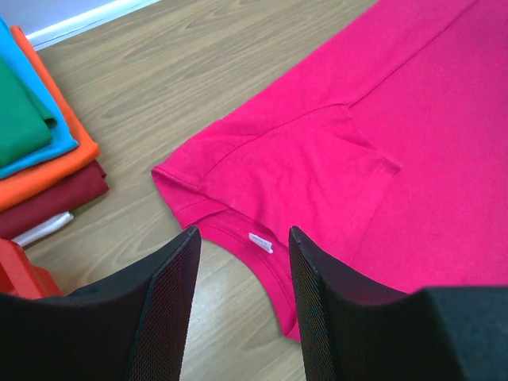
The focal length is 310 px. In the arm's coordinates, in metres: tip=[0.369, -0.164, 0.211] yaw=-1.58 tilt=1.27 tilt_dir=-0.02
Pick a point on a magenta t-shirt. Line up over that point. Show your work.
Magenta t-shirt: pixel (373, 148)
Spot straight below the gripper: (242, 281)
Error right in the picture ≈ 0.158 m
Error up in the picture ≈ 0.157 m
Picture right, in the arm's axes = (cos(yaw), sin(yaw)) = (cos(-1.58), sin(-1.58)) = (-0.009, -1.000)
Picture up, in the arm's axes = (-sin(yaw), cos(yaw)) = (1.000, -0.009)
Move = error right · picture right + error up · picture up = 0.158 · (-0.009, -1.000) + 0.157 · (1.000, -0.009) = (0.156, -0.159) m
Goal = tip + move = (0.369, -0.164) + (0.156, -0.159) = (0.525, -0.323) m
Distance to move = √(0.156² + (-0.159)²) = 0.223 m
Lined up before moving (within 0.02 m)? 0.223 ≥ 0.02, so no
